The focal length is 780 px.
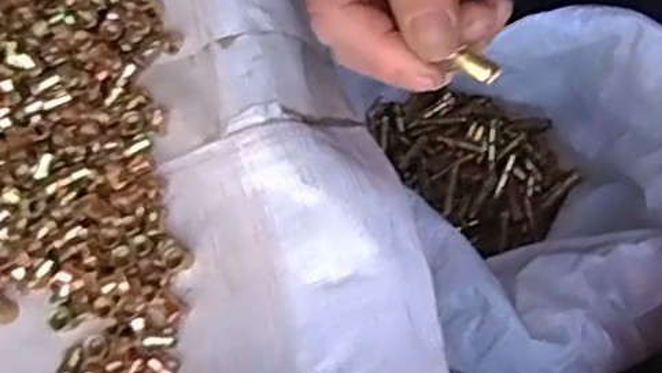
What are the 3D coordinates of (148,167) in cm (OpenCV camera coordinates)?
(-7.4, -0.9, 33.7)

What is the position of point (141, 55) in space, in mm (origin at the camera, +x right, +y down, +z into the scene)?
(-81, -57, 346)

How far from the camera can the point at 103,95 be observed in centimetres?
34.3

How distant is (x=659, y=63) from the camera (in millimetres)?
464

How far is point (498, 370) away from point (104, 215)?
0.229 metres

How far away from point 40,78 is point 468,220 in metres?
0.395

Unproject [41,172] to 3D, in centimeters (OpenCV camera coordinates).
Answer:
(-11.7, -0.7, 33.8)

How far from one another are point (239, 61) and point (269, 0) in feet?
0.107

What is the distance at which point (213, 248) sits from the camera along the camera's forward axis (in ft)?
1.079

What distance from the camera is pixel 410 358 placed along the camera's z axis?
1.033 ft

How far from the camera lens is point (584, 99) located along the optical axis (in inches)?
22.37

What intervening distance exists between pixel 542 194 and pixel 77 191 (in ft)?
1.377

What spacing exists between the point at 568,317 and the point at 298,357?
0.181 metres

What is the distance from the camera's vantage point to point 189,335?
0.326m

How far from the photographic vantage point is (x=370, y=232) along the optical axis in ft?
1.055

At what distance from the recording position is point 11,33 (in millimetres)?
351

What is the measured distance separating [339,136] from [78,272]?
0.378ft

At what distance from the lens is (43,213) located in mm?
334
